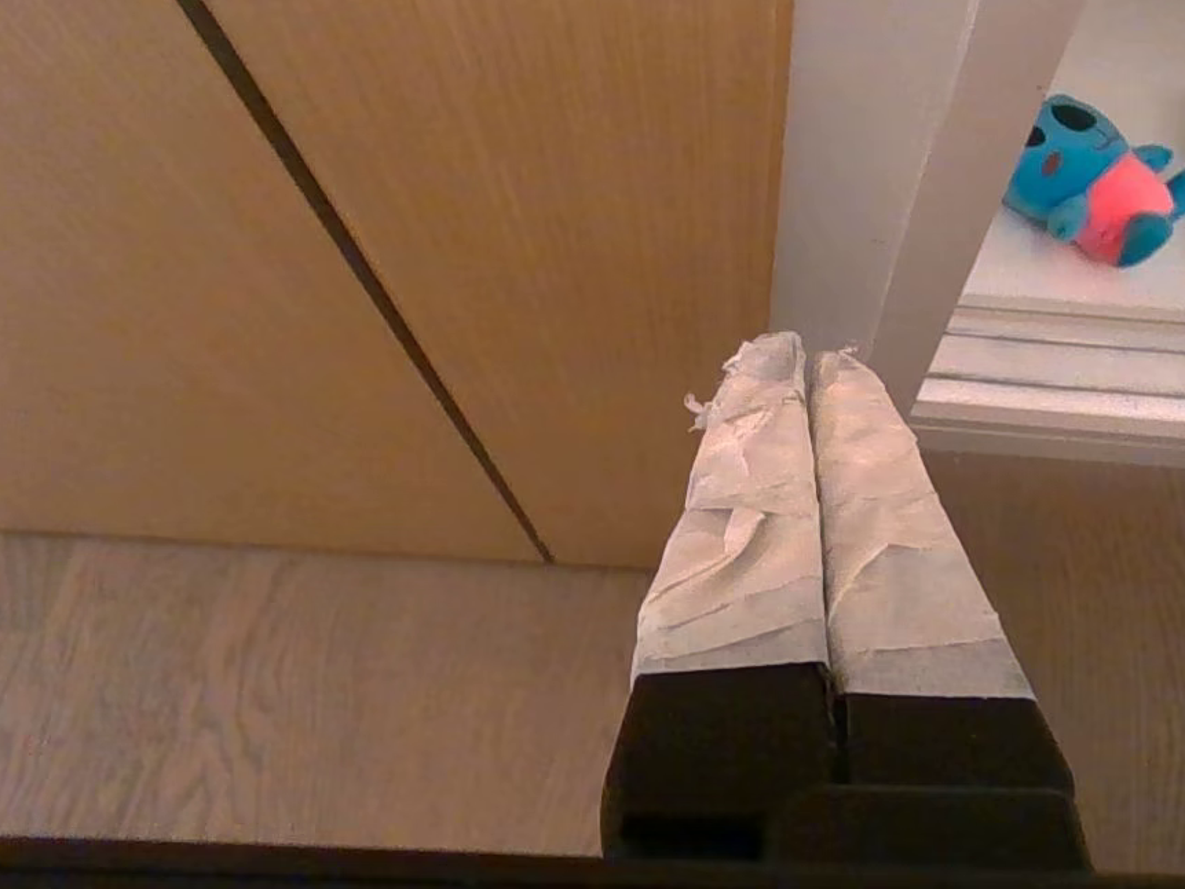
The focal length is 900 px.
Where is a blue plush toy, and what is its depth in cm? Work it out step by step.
Position in the image: (1087, 189)
Endpoints: (1072, 241), (1125, 141)
Apparent span = sqrt((1125 - 1072)^2 + (241 - 141)^2) = 113 px
Physical span: about 9.0 cm
Distance from the camera = focal length * physical span / apparent span = 900 * 9.0 / 113 = 71.7 cm
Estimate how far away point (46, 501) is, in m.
0.623
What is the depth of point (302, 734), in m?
0.658
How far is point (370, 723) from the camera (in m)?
0.661
